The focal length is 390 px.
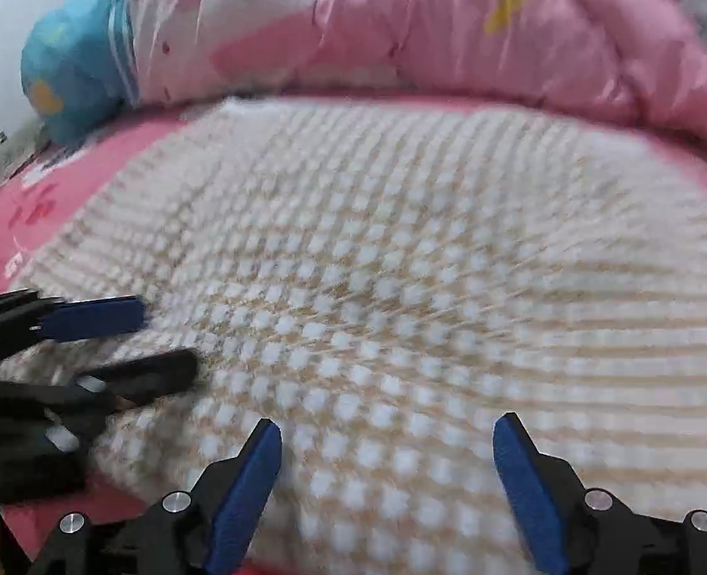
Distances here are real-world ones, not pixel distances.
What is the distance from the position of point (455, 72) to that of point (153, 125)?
544 mm

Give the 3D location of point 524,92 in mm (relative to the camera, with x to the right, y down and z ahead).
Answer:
(201, -245, 409)

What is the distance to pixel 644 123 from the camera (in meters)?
0.349

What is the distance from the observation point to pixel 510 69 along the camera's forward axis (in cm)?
40.0

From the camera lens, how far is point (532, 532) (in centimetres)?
7.4

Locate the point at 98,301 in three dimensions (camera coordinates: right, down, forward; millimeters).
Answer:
(-124, 3, 163)

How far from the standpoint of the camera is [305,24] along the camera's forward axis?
1.456 feet

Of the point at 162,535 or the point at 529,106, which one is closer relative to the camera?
the point at 162,535

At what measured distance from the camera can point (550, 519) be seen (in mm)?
68

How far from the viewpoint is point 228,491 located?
0.080 meters

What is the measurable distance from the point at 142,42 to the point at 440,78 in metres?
0.539

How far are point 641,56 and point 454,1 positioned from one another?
234mm

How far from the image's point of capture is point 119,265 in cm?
22.4

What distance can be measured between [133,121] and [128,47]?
17.8cm

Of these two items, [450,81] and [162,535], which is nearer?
[162,535]

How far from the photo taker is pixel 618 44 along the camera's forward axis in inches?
12.34

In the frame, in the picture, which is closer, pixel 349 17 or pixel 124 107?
pixel 349 17
